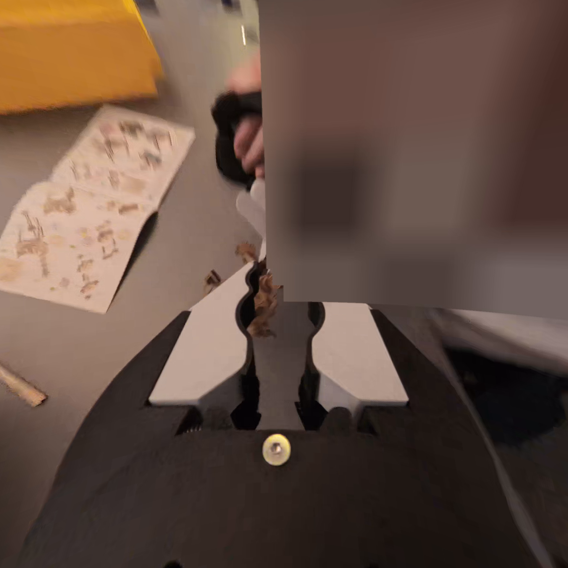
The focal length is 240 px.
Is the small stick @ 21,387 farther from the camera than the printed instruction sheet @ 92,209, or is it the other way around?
the printed instruction sheet

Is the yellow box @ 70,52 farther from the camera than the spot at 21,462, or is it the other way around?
the yellow box @ 70,52

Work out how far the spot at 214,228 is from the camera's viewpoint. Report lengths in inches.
12.9 inches

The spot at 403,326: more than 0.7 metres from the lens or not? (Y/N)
N

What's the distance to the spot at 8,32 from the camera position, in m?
0.273 metres

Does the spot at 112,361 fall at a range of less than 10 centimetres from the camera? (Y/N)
N

